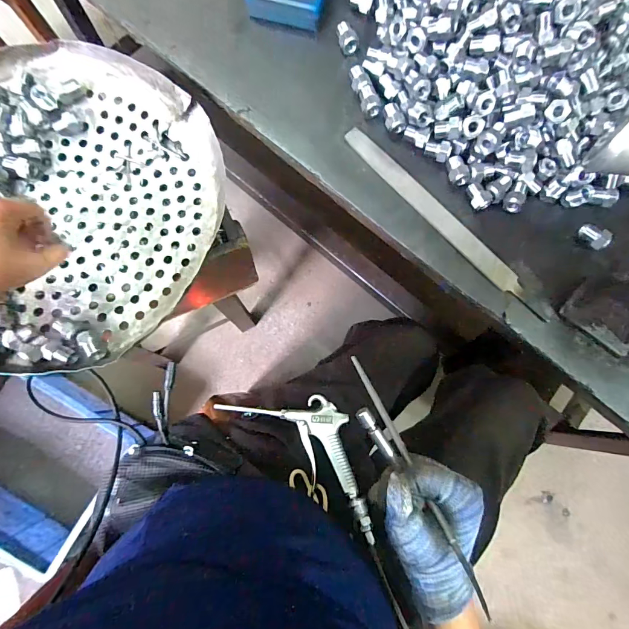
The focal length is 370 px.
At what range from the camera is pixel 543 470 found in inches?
36.97

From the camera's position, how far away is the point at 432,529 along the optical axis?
0.24 meters

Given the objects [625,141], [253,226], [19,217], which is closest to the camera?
[625,141]

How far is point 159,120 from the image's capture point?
47.3 cm

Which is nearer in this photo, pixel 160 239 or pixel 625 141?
pixel 625 141

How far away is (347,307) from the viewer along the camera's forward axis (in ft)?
3.24

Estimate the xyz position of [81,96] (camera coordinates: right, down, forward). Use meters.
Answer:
(-0.284, -0.266, 0.480)

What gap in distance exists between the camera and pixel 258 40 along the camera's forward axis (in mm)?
470

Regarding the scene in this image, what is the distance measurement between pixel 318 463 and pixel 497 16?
525 mm

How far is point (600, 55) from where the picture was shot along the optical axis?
1.298 feet

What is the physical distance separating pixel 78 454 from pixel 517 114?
107.5cm

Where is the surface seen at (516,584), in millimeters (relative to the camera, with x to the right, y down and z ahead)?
(499, 666, 866)

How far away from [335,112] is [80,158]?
0.33 m

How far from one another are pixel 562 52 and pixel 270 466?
1.790ft

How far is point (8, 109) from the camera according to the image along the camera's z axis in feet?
1.52

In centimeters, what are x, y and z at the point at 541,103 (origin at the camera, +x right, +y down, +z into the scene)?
(23.9, -22.0, 38.6)

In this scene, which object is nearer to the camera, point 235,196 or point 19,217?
point 19,217

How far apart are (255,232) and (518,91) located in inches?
29.03

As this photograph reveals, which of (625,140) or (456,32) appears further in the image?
(456,32)

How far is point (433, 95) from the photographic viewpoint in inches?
16.73

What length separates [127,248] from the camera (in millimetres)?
461

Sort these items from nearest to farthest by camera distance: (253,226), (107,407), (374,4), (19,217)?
(19,217) → (374,4) → (107,407) → (253,226)

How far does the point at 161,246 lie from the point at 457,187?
13.90 inches
